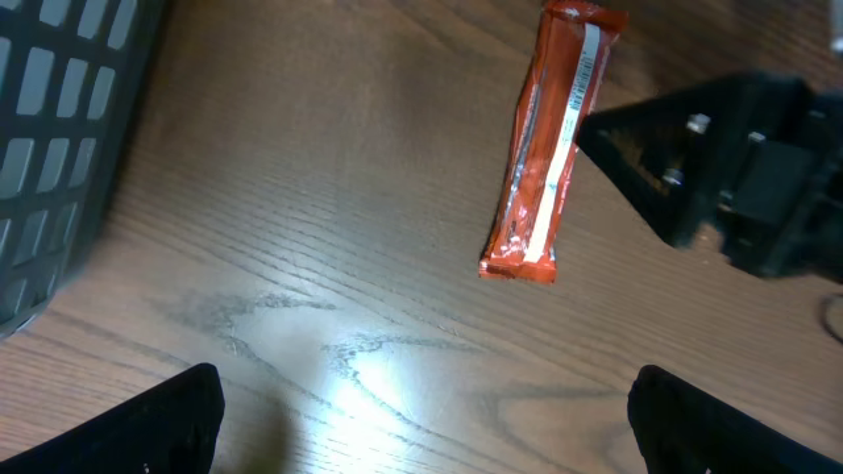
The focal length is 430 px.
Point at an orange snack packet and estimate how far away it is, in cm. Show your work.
Pixel: (581, 28)
Endpoints: (512, 134), (576, 150)
Span in the image = √((576 - 512)² + (150 - 134)²) = 66 px
Real span ≈ 4.0 cm
Depth = focal length · real span / span in the image = 430 · 4.0 / 66 = 26.1 cm
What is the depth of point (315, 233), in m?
0.282
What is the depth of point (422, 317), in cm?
29.8
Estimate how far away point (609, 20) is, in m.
0.256
